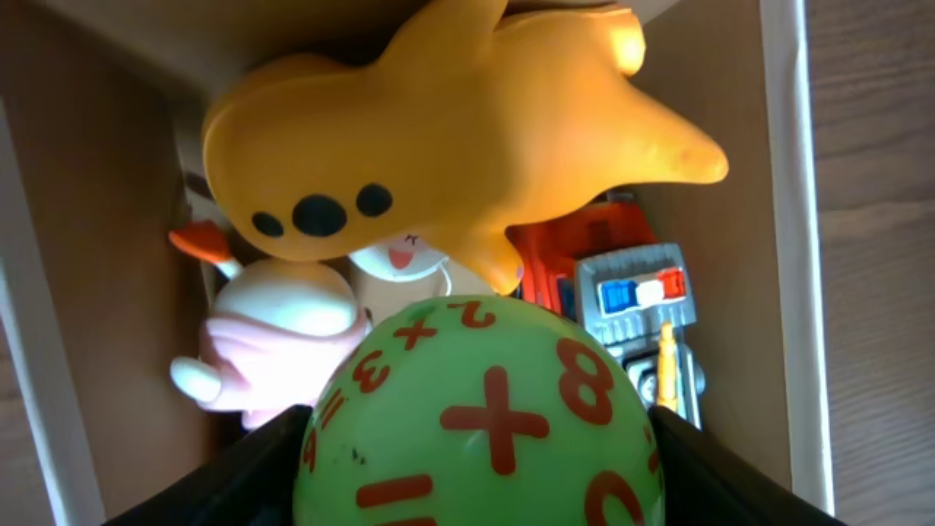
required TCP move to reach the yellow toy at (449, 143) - left: 0.006 m / up: 0.045 m / forward: 0.061 m
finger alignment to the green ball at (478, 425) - right: 0.002 m / up: 0.023 m
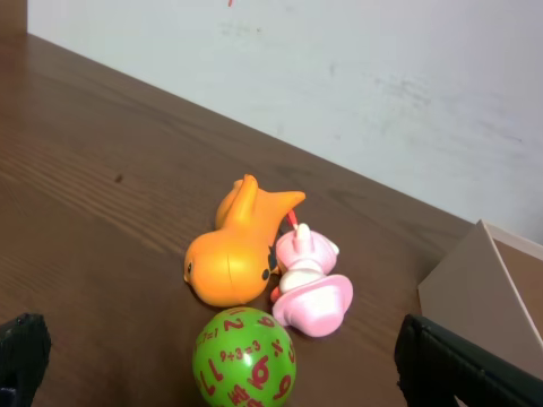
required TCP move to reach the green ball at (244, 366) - right: 0.017 m / down: 0.104 m / forward: 0.077 m
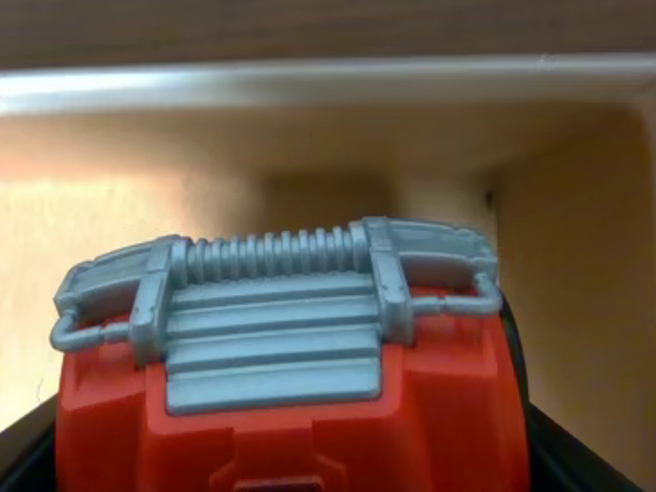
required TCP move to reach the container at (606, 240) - right: 0.056 m / up: 0.025 m / forward: 0.021 m
